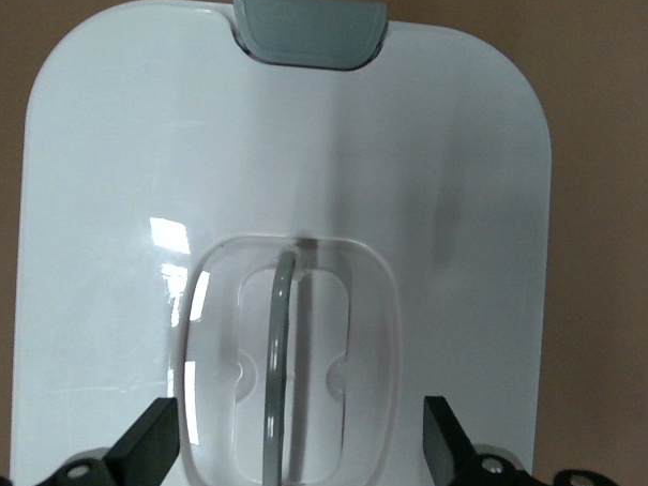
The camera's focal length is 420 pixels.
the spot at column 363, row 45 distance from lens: 19.3 centimetres
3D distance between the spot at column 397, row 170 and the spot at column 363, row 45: 6.0 centimetres
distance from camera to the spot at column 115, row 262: 18.5 centimetres
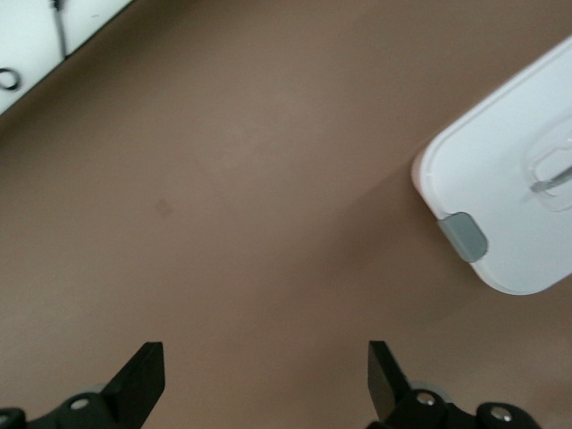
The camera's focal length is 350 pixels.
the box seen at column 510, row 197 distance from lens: 40.8 centimetres
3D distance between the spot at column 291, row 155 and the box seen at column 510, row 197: 30.9 centimetres
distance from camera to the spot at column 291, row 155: 55.9 centimetres
